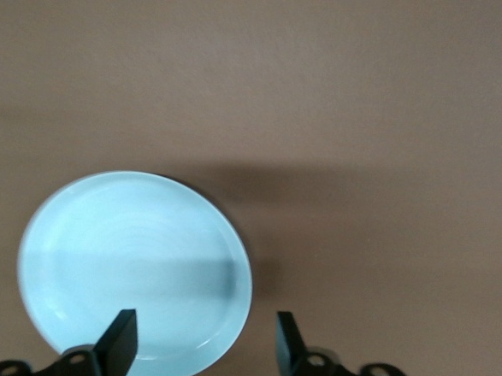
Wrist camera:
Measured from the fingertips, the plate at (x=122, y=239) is 13.7 centimeters away.
